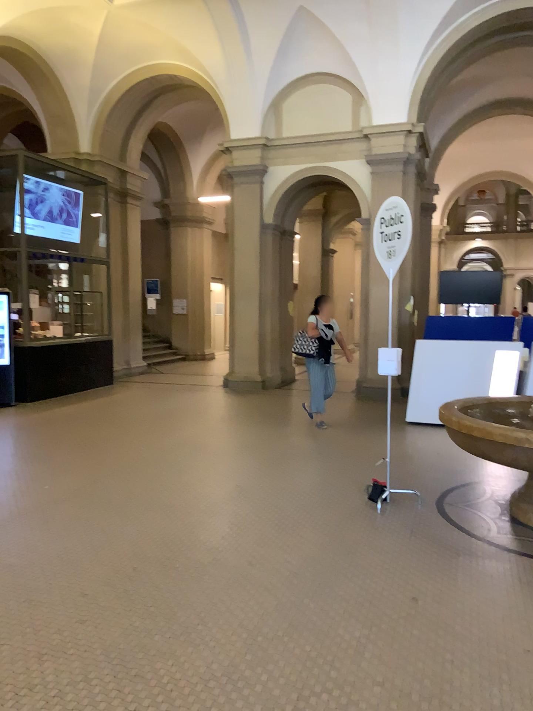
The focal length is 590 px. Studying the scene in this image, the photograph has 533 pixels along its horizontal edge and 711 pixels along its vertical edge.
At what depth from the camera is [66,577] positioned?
339 centimetres

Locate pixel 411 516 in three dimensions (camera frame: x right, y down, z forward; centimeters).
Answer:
(107, 124, 434)

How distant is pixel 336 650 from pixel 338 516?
5.43ft

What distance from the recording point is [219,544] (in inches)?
152

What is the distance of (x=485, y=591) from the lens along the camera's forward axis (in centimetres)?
328

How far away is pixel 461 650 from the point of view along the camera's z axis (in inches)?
108

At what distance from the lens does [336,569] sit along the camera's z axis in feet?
11.6

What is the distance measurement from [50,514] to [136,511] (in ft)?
2.04

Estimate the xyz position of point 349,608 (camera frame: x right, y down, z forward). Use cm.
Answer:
(44, 136, 309)

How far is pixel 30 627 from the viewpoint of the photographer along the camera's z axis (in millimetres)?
2875

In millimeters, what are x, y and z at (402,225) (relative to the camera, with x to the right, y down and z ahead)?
(1069, -956, 4598)

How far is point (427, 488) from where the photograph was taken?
486 centimetres

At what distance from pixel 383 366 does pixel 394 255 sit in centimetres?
88

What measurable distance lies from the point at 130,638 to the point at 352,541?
1.67 m

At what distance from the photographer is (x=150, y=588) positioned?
129 inches

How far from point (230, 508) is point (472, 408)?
1.97 m

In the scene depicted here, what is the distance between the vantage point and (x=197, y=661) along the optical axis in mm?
2631
